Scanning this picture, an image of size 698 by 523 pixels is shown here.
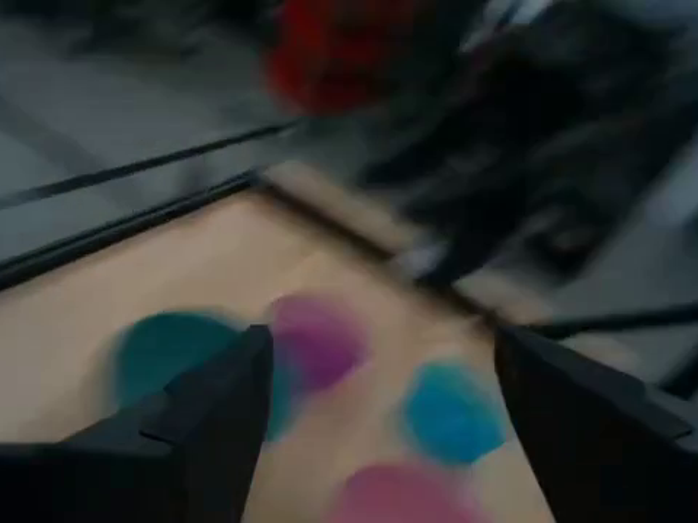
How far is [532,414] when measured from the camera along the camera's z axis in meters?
0.090

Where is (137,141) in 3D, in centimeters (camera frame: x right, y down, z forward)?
(-106.6, -60.4, 235.8)

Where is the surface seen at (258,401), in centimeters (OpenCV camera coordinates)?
(-1.8, 2.8, 9.2)

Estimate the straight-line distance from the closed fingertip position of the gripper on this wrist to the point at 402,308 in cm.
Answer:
59.3

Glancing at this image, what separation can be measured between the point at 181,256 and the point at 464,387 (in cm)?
38.9

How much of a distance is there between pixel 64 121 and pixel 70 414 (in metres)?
2.320

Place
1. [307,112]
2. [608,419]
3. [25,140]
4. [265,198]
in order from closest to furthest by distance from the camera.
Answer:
1. [608,419]
2. [265,198]
3. [25,140]
4. [307,112]

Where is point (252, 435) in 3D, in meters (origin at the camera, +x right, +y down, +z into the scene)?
(-0.019, 0.033, 0.090)

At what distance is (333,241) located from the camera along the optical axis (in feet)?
2.556

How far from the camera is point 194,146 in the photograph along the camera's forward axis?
256.9cm

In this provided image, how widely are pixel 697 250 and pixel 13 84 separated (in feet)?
18.716

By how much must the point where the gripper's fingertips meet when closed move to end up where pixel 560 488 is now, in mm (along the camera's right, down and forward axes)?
(28, 20, -28)

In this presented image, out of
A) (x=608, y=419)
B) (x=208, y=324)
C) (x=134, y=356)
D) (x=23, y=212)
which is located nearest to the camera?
(x=608, y=419)

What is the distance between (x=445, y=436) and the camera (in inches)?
19.77

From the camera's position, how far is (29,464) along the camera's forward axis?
0.111 ft

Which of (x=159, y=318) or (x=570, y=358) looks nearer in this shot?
(x=570, y=358)

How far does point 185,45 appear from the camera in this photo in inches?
155.04

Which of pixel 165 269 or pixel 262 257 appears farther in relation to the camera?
pixel 262 257

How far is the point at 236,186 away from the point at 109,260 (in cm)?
28.5

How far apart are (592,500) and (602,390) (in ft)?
0.057

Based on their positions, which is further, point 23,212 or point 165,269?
point 23,212

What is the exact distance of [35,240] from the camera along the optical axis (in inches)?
61.77

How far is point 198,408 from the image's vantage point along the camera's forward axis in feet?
0.217

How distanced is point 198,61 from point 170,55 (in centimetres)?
21.7

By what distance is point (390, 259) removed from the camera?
2.582 feet

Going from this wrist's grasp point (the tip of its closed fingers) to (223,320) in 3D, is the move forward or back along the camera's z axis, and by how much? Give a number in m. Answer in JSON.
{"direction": "forward", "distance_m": 0.312}

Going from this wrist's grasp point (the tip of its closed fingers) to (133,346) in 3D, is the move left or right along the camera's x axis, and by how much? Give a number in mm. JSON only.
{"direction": "left", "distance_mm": 181}
